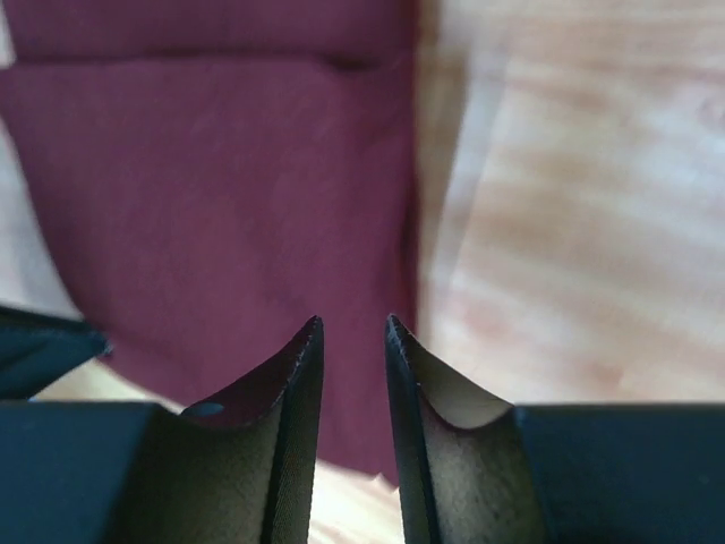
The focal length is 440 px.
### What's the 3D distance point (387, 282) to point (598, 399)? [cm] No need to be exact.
My estimate is 10 centimeters.

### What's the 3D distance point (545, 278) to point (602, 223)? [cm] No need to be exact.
My estimate is 3 centimeters.

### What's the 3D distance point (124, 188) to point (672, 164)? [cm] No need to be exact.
My estimate is 25 centimeters.

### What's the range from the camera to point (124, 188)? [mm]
241 millimeters, roughly.

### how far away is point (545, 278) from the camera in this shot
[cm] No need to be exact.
That's 16 centimeters.

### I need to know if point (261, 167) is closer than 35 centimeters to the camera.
Yes.

